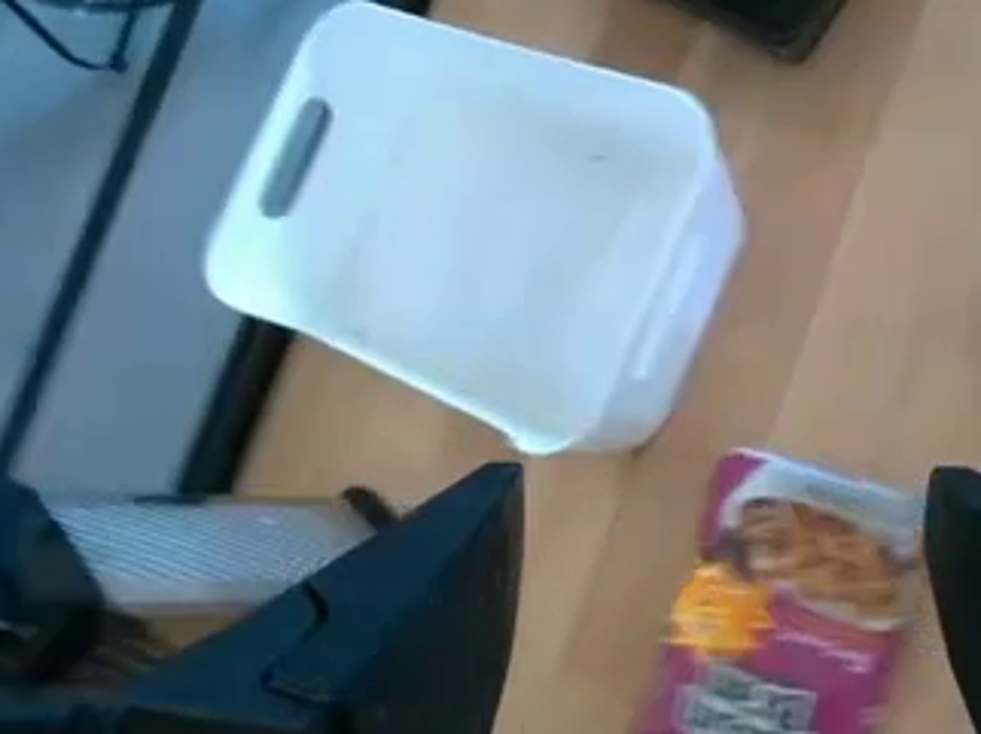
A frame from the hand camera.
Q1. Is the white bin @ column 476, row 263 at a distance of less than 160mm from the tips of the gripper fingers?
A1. nope

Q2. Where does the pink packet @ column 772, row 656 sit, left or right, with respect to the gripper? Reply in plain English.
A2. The pink packet @ column 772, row 656? right.

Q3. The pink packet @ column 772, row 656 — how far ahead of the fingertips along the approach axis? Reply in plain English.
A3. Something like 182mm.

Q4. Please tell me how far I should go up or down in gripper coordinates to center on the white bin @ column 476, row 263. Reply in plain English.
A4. Go 68mm down.

